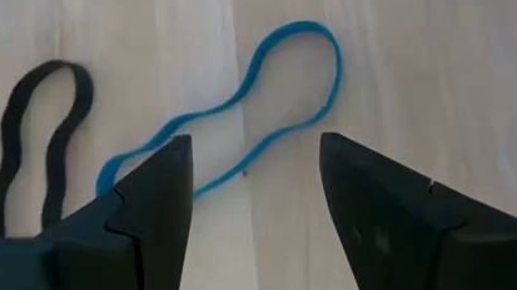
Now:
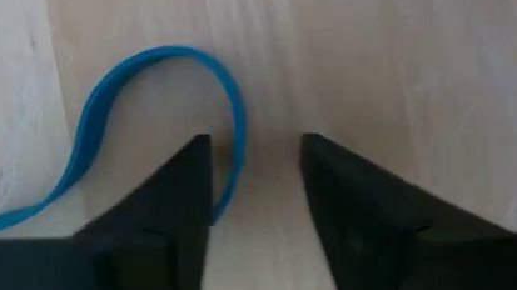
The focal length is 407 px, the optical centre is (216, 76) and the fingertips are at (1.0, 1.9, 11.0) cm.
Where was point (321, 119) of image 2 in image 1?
[385, 76]
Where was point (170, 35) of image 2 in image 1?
[303, 17]
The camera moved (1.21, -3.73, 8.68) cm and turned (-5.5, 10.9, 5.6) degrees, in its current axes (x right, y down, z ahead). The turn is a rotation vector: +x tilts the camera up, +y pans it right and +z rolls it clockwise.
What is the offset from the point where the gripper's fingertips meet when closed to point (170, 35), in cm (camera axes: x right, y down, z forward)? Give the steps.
Same point in image 1: (303, 17)
Lens distortion: small
Without the rotation = (303, 17) rotated by (5.5, -10.9, -5.6) degrees = (217, -26)
Parallax in y = -26 − 35 = -61 px
Pixels from centre = -26 − 76 = -102 px
Depth = (focal length × move down − pixels from centre × move ahead) / parallax = (407 × (-3.73) − (-102) × 8.68) / (-61) = (-1518.11 − (-885.36)) / (-61) = -632.75 / (-61) = 10.4 cm
Right of the camera = (x − centre x) × depth / focal length = (170 − 216) × 10.4 / 407 = -1.2 cm
Down from the camera = (y − centre y) × depth / focal length = (35 − 76) × 10.4 / 407 = -1.0 cm
From the fingertips = (right, down, depth) − fingertips = (-1.2, -1.0, 10.4) − (1.0, 1.9, 11.0) = (-2.2, -2.9, -0.6) cm
Is that point where the fingertips would close? no
